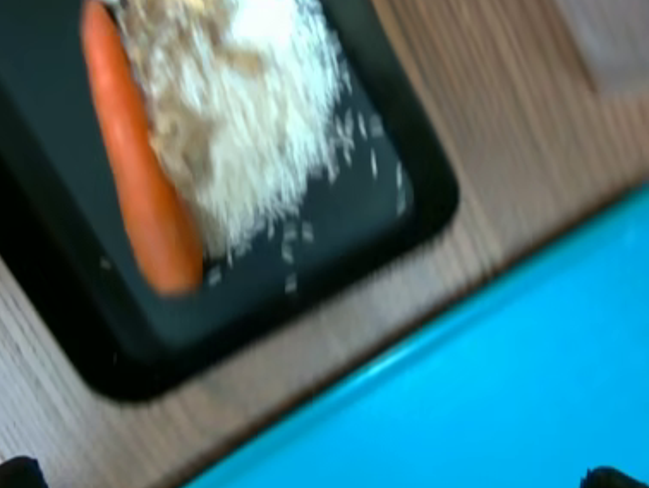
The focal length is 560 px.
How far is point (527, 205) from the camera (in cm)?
28.7
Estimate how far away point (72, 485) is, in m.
0.295
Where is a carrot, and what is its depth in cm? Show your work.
Pixel: (162, 231)
Edge pixels: (82, 22), (184, 292)
Span in pixels = √((184 − 82)² + (292 − 22)²) = 289 px
Physical span ≈ 12.8 cm
Distance from the camera = focal length × physical span ÷ span in pixels = 560 × 12.8 ÷ 289 = 24.8 cm
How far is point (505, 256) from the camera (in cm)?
29.1
